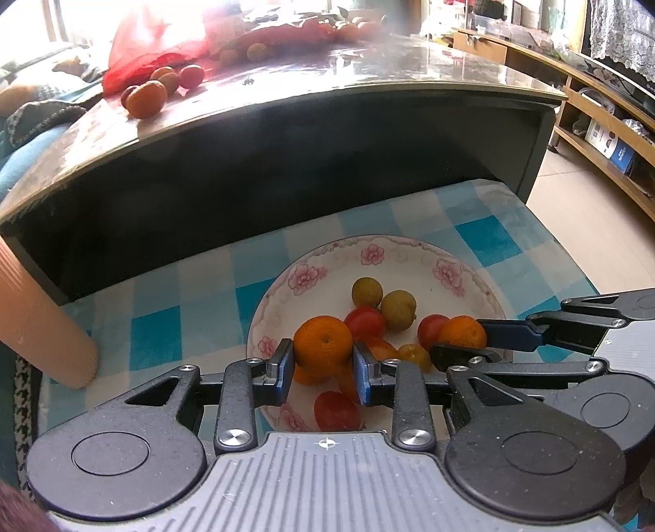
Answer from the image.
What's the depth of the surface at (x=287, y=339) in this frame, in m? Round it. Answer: about 0.15 meters
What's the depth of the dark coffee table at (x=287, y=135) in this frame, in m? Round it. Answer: about 0.22 meters
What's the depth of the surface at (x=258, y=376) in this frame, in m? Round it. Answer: about 0.11 meters
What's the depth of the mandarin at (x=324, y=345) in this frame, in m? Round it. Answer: about 0.14 meters
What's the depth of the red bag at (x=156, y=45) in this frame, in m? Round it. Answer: about 0.40 meters
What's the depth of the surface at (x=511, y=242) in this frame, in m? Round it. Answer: about 0.28 meters
